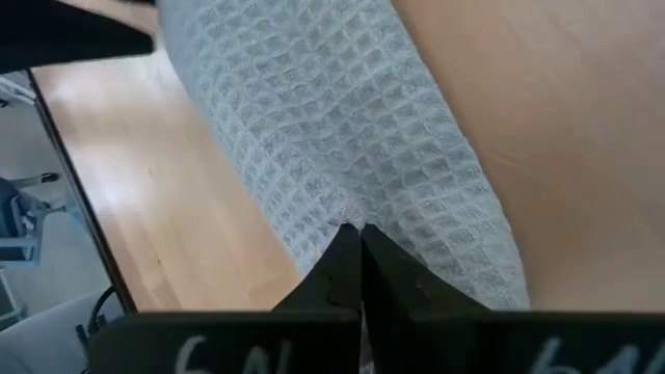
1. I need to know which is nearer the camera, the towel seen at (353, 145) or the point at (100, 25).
The towel seen at (353, 145).
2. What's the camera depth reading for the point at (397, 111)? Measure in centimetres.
Roughly 11.4 centimetres.
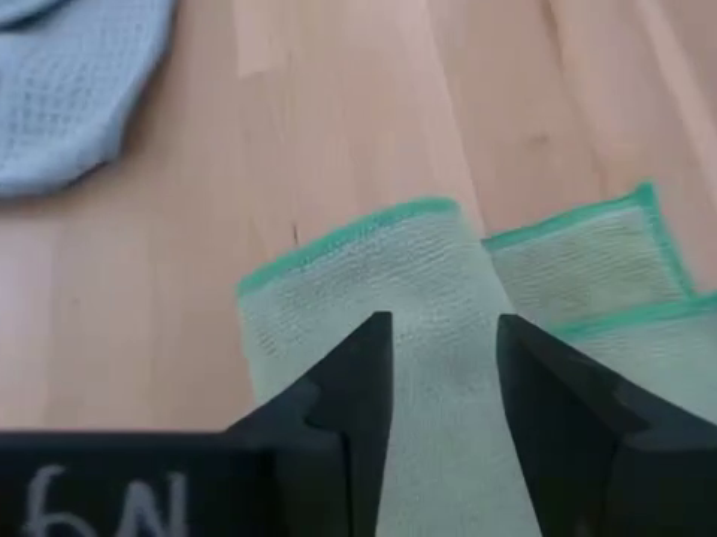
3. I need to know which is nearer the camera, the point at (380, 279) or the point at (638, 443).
The point at (638, 443).
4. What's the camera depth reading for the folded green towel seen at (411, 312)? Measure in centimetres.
Roughly 14.0 centimetres.
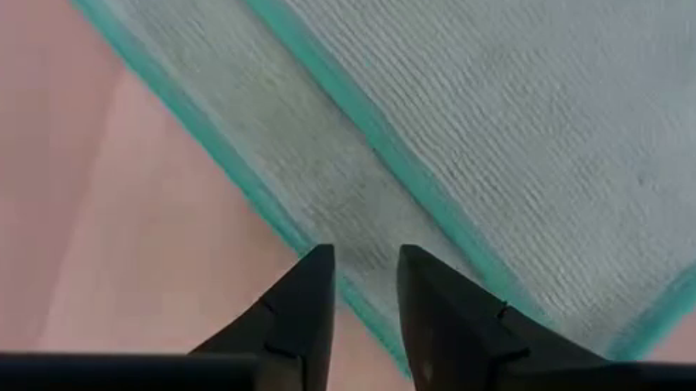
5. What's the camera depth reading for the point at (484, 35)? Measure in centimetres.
Roughly 12.0 centimetres.
